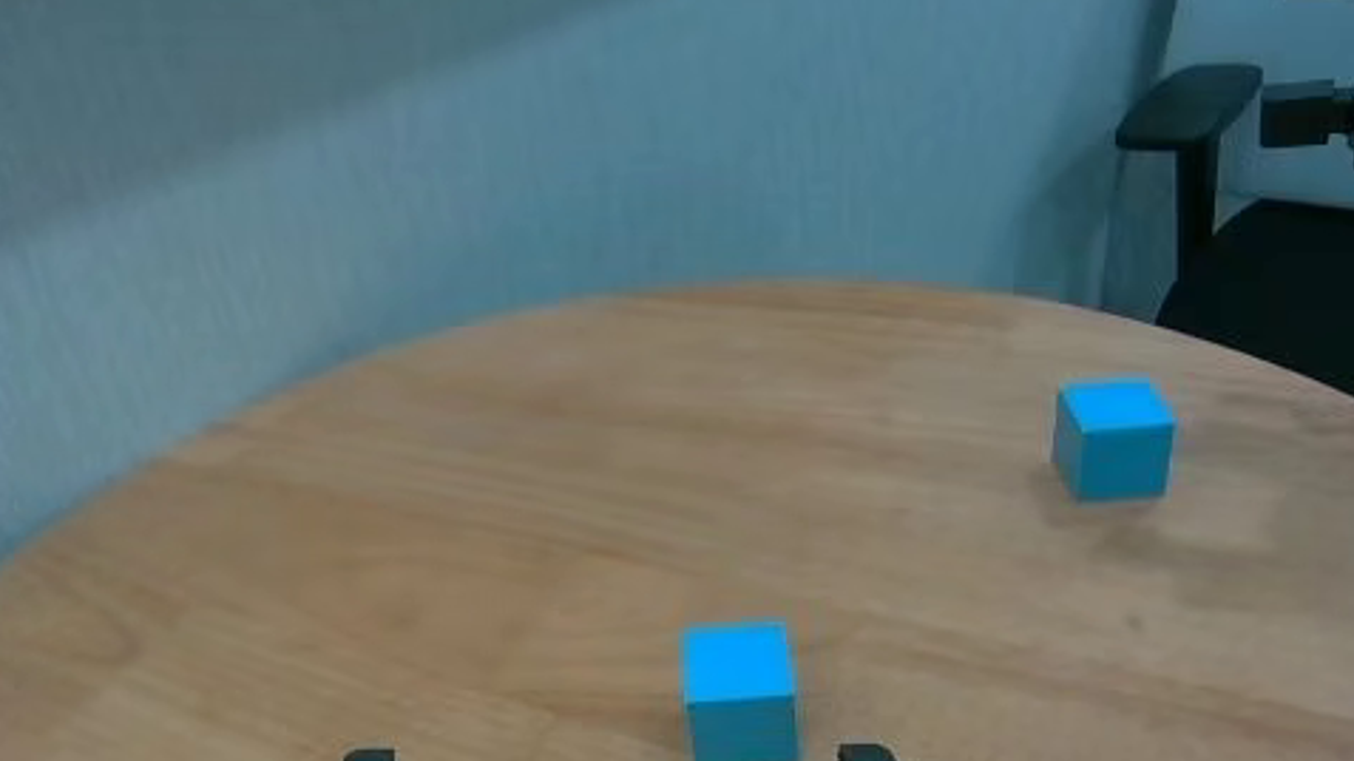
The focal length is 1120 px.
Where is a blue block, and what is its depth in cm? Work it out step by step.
Pixel: (739, 663)
Edges: (685, 701), (795, 695)
Span in the image = √((795 - 685)² + (701 - 695)²) = 110 px
True span ≈ 3.0 cm
Distance from the camera = focal length × true span / span in the image = 1120 × 3.0 / 110 = 30.5 cm
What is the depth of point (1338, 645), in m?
0.318
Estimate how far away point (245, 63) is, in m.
0.515
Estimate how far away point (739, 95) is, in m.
0.773
